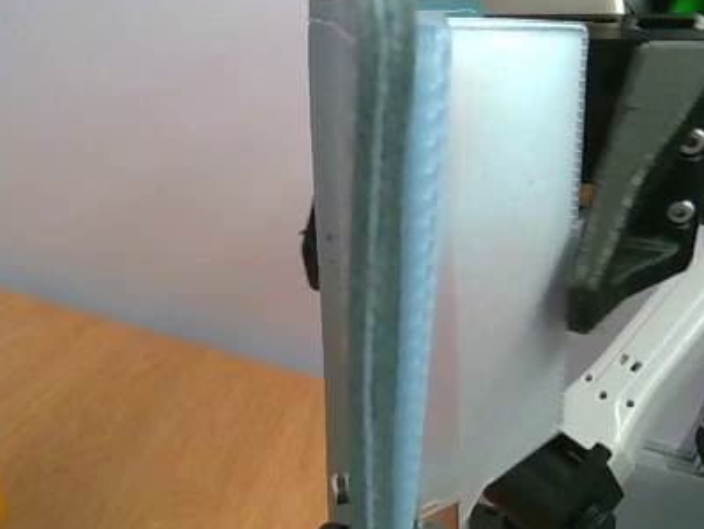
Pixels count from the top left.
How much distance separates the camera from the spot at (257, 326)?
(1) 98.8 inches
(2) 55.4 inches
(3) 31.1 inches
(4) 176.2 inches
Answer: 3
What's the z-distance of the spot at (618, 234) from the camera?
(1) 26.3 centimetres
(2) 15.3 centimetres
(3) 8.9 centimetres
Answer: 2
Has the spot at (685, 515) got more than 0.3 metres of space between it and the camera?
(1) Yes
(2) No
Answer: 1
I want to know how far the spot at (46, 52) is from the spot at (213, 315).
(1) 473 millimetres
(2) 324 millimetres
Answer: 2
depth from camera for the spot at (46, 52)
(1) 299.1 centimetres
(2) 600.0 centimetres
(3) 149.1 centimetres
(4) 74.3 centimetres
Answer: 4
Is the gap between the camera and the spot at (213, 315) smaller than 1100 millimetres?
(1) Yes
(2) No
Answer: 1
